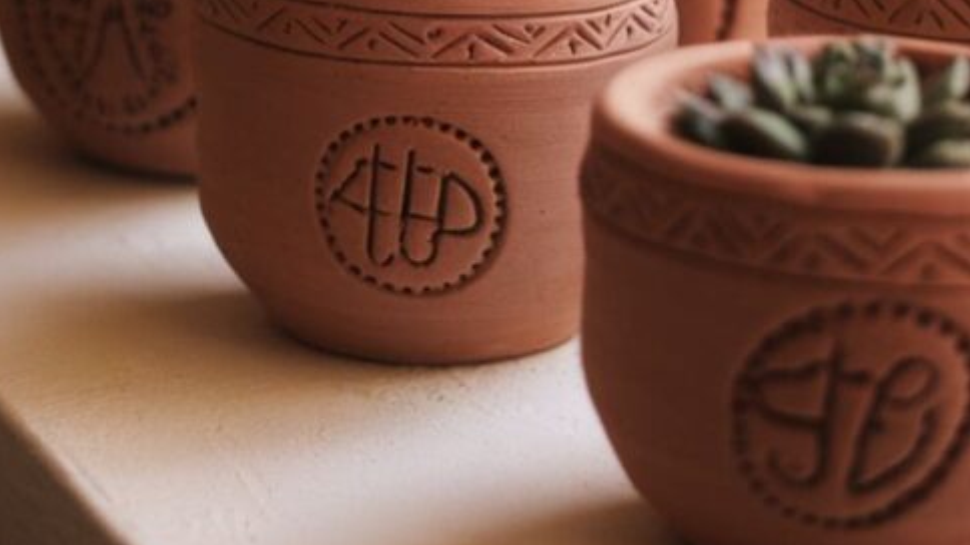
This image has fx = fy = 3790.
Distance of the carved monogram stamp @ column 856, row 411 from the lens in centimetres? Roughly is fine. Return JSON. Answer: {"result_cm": 56}
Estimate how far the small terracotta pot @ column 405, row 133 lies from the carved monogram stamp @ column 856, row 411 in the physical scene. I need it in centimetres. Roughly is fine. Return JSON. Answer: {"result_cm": 10}
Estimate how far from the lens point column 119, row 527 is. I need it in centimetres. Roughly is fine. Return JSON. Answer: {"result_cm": 60}
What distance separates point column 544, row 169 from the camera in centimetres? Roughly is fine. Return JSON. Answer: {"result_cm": 63}
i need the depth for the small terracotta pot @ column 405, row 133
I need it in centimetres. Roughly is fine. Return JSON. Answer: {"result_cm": 63}
